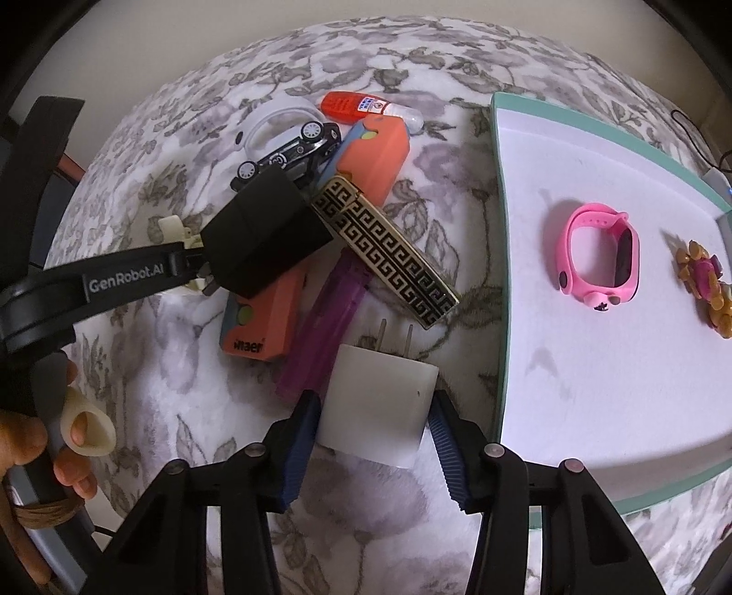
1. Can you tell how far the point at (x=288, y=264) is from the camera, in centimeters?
Its depth is about 12.1 centimeters.
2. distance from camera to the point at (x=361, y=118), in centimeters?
Roughly 15.4 centimeters from the viewpoint.
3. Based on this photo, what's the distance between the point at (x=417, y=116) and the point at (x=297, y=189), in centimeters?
Just about 10.9 centimeters.
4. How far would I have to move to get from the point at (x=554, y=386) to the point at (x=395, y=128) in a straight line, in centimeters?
I get 16.3 centimeters.
